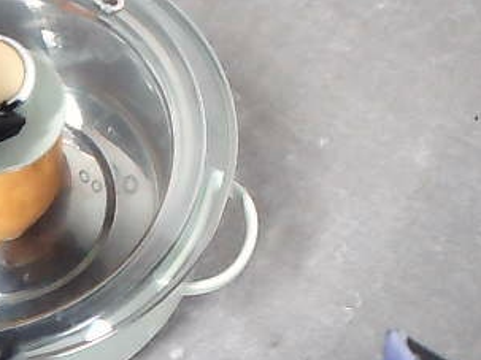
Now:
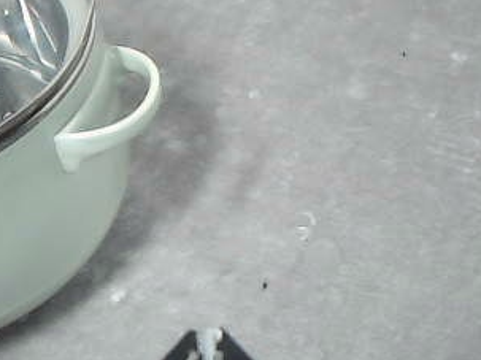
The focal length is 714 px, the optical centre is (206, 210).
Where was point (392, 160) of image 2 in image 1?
[442, 247]
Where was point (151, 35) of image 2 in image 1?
[231, 48]
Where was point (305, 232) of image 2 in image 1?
[350, 312]
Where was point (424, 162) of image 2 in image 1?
[470, 254]
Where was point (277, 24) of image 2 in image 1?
[358, 55]
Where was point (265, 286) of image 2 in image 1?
out of view
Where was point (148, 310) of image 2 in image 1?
out of view
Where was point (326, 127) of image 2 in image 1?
[387, 196]
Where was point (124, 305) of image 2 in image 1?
out of view
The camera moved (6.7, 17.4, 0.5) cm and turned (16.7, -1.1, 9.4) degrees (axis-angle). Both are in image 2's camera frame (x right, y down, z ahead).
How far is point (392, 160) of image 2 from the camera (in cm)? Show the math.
In image 1: (442, 247)
Lens distortion: small
With the camera's turn undone = (442, 247) rotated by (-16.7, 1.1, -9.4) degrees = (491, 421)
Disparity in y = 421 - 160 = 261 px
Pixels from centre = 421 - 210 = 211 px
Depth = (focal length * move down - pixels from centre * move ahead) / disparity = (714 * 17.4 - 211 * 0.5) / 261 = (12423.6 - 105.5) / 261 = 12318.1 / 261 = 47.2 cm
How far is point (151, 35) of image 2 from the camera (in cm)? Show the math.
In image 1: (231, 48)
Lens distortion: small
With the camera's turn undone = (231, 48) rotated by (-16.7, 1.1, -9.4) degrees = (235, 255)
Disparity in y = 255 - 35 = 220 px
Pixels from centre = 255 - 210 = 45 px
Depth = (focal length * move down - pixels from centre * move ahead) / disparity = (714 * 17.4 - 45 * 0.5) / 220 = (12423.6 - 22.5) / 220 = 12401.1 / 220 = 56.4 cm
